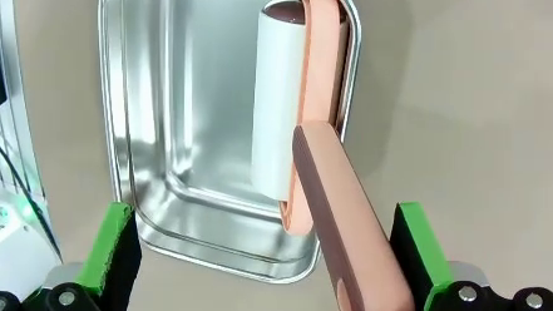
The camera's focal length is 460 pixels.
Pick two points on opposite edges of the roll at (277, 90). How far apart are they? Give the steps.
Real size ≈ 10.6 cm
Edge pixels: (272, 198), (283, 0)
Apparent size = √((283 - 272)² + (198 - 0)²) = 198 px
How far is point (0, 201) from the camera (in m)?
0.60
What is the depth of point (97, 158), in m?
0.33
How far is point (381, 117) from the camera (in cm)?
26.1
